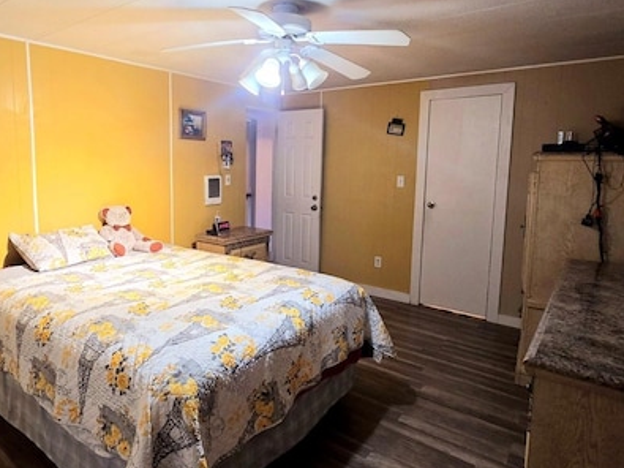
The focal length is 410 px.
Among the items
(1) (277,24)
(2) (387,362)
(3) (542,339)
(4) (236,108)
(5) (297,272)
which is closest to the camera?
(3) (542,339)

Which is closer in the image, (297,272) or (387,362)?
(297,272)

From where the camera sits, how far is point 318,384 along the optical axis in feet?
7.09

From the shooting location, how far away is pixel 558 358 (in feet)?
4.43

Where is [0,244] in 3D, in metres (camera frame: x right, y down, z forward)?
(-2.16, 0.07, 2.56)

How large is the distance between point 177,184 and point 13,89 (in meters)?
1.57

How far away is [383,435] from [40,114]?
10.1ft

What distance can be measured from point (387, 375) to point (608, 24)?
101 inches

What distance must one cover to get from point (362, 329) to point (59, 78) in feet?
9.14

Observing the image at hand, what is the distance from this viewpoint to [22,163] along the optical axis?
8.58 ft

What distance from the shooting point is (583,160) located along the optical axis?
267 cm

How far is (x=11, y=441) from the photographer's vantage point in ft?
6.65

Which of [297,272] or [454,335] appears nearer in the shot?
[297,272]

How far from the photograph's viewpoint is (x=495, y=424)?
253 centimetres

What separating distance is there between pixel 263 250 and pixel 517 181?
95.3 inches

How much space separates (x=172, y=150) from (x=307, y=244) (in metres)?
2.01

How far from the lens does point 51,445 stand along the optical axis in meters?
1.83

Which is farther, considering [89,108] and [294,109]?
[294,109]

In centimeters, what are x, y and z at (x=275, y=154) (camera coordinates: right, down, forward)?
(-49, -100, 497)

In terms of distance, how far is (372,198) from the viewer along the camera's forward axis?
14.9 feet

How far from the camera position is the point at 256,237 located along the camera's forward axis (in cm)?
412

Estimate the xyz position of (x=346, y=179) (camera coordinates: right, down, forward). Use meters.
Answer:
(0.35, -0.63, 4.64)

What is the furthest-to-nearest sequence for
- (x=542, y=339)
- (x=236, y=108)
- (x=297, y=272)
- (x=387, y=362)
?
(x=236, y=108) > (x=387, y=362) > (x=297, y=272) > (x=542, y=339)
